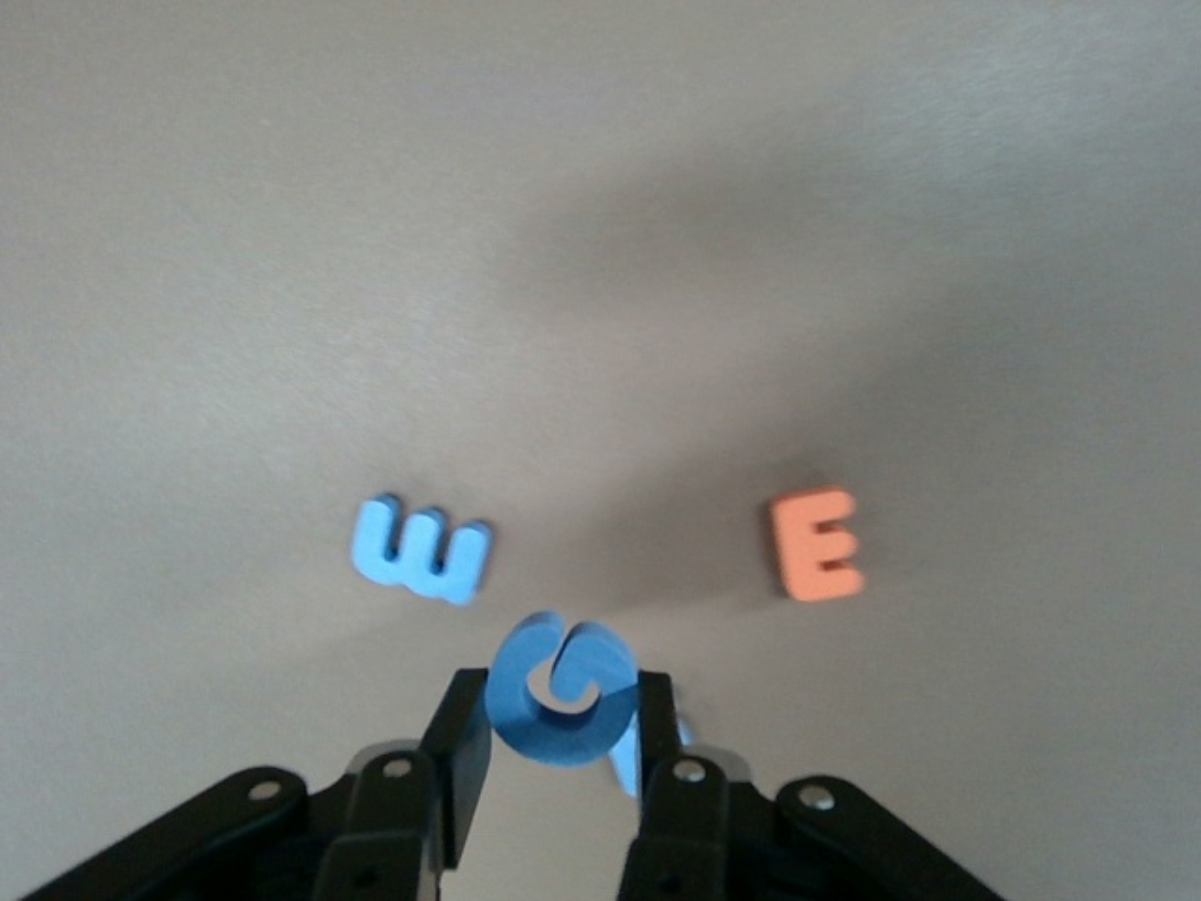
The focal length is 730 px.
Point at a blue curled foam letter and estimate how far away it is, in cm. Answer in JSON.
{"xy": [593, 656], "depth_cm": 14.7}
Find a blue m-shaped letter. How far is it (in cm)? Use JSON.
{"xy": [389, 562], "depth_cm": 21.1}
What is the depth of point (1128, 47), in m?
0.184
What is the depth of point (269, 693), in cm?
22.7
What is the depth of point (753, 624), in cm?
22.0
